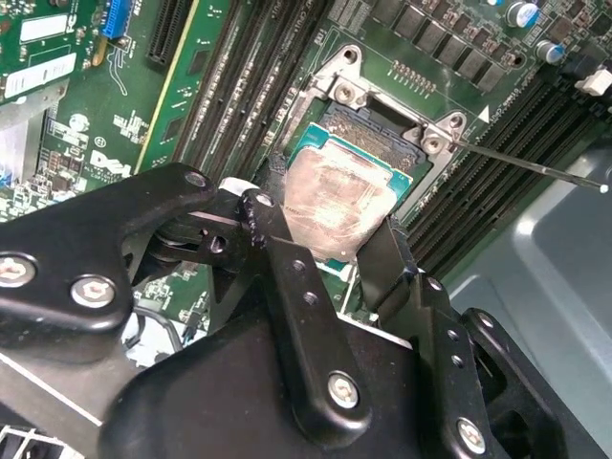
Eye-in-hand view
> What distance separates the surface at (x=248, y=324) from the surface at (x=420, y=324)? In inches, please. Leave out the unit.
1.9
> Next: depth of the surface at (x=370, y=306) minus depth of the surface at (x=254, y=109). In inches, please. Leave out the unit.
-1.3
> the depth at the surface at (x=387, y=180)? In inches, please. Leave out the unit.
5.6
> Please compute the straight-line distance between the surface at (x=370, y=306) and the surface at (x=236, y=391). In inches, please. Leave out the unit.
3.2
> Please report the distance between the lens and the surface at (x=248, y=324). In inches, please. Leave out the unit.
2.9
